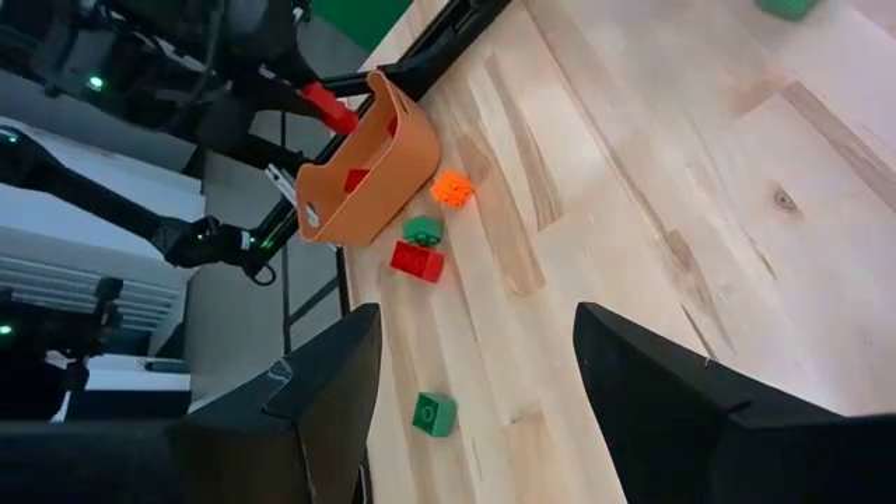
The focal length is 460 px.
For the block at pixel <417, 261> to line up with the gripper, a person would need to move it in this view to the right.
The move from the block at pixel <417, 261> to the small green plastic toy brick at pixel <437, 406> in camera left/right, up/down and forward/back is 2.2 centimetres right, 13.1 centimetres down and 6.7 centimetres back.
